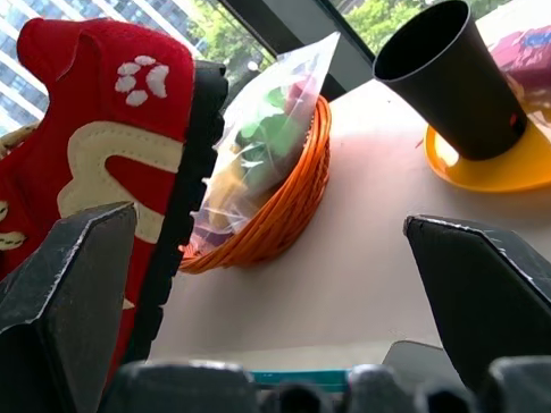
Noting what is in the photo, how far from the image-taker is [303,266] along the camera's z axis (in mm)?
438

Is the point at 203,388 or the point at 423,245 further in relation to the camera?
the point at 423,245

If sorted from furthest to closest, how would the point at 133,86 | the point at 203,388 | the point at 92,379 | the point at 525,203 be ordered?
the point at 525,203 → the point at 133,86 → the point at 92,379 → the point at 203,388

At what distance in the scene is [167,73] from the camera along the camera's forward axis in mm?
140

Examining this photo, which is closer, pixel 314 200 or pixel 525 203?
pixel 525 203

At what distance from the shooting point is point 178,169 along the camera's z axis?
0.149m

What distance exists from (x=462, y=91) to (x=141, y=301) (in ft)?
0.755

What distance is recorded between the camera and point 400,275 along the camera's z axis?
343 mm

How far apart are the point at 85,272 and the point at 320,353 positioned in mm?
309

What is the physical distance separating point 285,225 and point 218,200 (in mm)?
70

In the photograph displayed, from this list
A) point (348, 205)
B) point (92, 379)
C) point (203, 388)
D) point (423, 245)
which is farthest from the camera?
point (348, 205)

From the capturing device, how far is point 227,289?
50.9 centimetres

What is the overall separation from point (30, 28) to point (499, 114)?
0.274 metres

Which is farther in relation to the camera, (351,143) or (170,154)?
(351,143)

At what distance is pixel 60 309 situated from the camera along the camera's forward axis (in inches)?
2.36

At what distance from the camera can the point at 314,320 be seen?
1.257ft

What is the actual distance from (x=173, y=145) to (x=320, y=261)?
29.9 cm

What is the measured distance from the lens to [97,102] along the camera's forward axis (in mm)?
139

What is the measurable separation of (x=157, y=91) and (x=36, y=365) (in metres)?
0.100

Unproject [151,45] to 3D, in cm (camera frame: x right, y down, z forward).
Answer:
(-4.0, -5.2, 14.2)

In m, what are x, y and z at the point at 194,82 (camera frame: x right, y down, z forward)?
(-0.027, -0.042, 0.148)

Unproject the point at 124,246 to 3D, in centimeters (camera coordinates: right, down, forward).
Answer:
(-3.3, 0.9, 9.5)

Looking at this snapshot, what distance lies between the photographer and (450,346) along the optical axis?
0.298 ft
